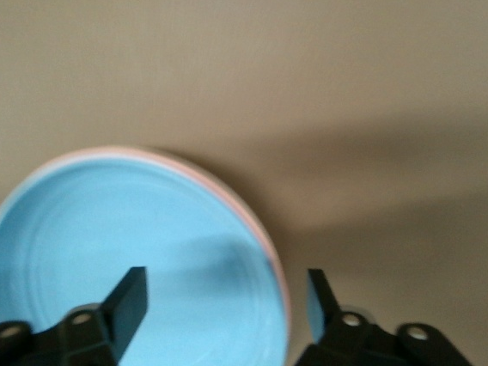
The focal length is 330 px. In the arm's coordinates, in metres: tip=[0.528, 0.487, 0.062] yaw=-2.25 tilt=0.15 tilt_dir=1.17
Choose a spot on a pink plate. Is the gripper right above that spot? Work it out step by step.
Pink plate: at (247, 212)
Where the gripper would land: (242, 248)
Gap right in the image ≈ 0.003 m
Gap up in the image ≈ 0.022 m
Image right, in the arm's axes = (cos(yaw), sin(yaw)) = (cos(-2.25), sin(-2.25)) = (-0.628, -0.778)
Image up, in the arm's axes = (-sin(yaw), cos(yaw)) = (0.778, -0.628)
Move = gap right · image right + gap up · image up = 0.003 · (-0.628, -0.778) + 0.022 · (0.778, -0.628) = (0.015, -0.016) m
New position = tip + move = (0.528, 0.487) + (0.015, -0.016) = (0.543, 0.471) m
Distance to move = √(0.015² + (-0.016)²) = 0.022 m
Lined up (within 0.02 m)? 0.022 ≥ 0.02, so no
